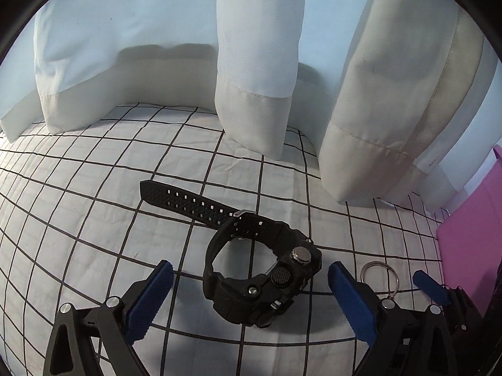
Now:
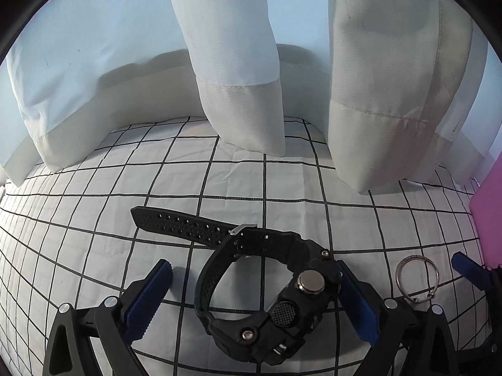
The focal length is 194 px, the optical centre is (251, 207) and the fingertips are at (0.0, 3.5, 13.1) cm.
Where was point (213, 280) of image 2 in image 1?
[215, 252]
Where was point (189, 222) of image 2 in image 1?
[195, 201]
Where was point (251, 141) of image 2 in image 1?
[254, 142]
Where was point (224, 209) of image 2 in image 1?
[223, 196]
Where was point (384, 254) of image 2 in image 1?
[353, 255]
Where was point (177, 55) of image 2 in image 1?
[200, 48]
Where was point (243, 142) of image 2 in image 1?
[246, 141]
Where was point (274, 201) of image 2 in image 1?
[266, 196]
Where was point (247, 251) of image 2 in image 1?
[241, 234]
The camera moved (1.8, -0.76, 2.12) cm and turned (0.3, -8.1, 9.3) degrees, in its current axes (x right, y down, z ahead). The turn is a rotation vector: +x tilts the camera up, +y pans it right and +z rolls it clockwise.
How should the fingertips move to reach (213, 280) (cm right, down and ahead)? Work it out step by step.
Match in image 1: (215, 252)
Lens distortion: small
With the camera's turn undone = (215, 252) rotated by (-0.3, 8.1, -9.3) degrees = (250, 255)
Shift in x = 250 - 213 = 37 px
Pixels from centre = 250 - 251 = -1 px
Depth = (focal length * move right - pixels from centre * move ahead) / shift = (194 * 1.8 - (-1) * 2.12) / 37 = (349.2 - (-2.12)) / 37 = 351.32 / 37 = 9.5 cm
Right of the camera ≈ -1.9 cm
Down from the camera ≈ 3.8 cm
Offset = (right, down, depth) - fingertips = (-1.9, 3.8, 9.5) - (0.0, 3.5, 13.1) = (-1.9, 0.3, -3.6) cm
Would the fingertips close on that exact spot? maybe
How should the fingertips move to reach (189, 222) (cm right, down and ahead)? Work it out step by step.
Match in image 1: (195, 201)
Lens distortion: small
With the camera's turn undone = (195, 201) rotated by (-0.3, 8.1, -9.3) degrees = (223, 209)
Shift in x = 223 - 189 = 34 px
Pixels from centre = 223 - 251 = -28 px
Depth = (focal length * move right - pixels from centre * move ahead) / shift = (194 * 1.8 - (-28) * 2.12) / 34 = (349.2 - (-59.36)) / 34 = 408.56 / 34 = 12.0 cm
Right of the camera ≈ -4.0 cm
Down from the camera ≈ 1.0 cm
Offset = (right, down, depth) - fingertips = (-4.0, 1.0, 12.0) - (0.0, 3.5, 13.1) = (-4.0, -2.5, -1.1) cm
Would the fingertips close on that exact spot? no
